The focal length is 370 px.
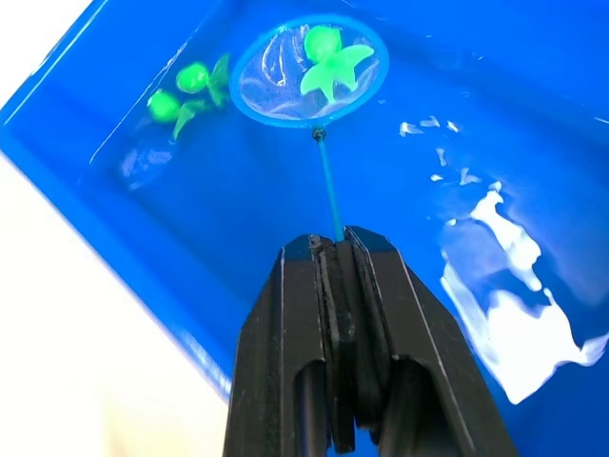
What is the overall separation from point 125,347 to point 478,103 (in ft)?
0.698

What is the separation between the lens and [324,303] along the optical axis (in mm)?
66

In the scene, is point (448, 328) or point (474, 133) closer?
point (448, 328)

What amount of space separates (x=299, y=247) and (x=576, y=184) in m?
0.136

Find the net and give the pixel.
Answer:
[310,72]

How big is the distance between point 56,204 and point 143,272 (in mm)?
58

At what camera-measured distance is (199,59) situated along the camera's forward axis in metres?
0.217

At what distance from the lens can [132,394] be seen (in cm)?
18.6

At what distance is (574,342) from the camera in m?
0.137

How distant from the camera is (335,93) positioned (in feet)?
0.558

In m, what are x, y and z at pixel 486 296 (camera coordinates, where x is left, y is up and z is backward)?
(-0.074, -0.029, -0.150)

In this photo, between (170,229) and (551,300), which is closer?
(551,300)

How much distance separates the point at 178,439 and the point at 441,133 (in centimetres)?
18.8

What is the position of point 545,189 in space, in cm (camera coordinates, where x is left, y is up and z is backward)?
(-10.1, 1.5, -15.5)

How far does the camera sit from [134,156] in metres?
0.215

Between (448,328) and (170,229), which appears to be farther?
(170,229)

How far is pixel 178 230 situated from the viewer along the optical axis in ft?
0.638

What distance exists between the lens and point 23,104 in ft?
0.583
